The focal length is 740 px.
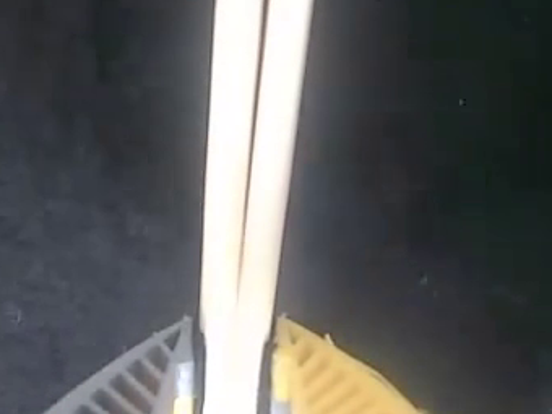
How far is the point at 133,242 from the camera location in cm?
17.3

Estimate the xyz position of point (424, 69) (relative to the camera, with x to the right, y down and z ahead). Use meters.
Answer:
(0.031, -0.029, 0.154)

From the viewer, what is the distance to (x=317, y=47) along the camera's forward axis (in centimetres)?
15.4

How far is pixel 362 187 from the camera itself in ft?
0.537

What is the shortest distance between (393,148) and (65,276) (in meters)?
0.083

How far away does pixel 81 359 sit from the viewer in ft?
0.608

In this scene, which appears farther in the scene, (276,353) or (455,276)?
(455,276)

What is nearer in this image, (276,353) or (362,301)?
(276,353)

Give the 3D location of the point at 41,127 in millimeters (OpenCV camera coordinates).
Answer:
(-52, -18, 165)

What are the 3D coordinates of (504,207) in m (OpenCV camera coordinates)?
(0.050, 0.000, 0.163)

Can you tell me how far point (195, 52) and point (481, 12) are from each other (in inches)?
2.32

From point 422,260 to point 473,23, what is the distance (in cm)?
5.3

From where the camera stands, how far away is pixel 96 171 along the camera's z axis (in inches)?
6.60

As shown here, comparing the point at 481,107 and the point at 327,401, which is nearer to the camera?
the point at 327,401

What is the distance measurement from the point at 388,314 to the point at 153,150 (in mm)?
67

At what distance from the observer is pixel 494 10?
0.490ft

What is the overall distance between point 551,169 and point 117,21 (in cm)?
9.7

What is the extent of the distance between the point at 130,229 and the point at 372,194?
0.185ft

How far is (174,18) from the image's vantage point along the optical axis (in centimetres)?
15.5

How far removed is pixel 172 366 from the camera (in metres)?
0.116

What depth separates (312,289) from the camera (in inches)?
6.82
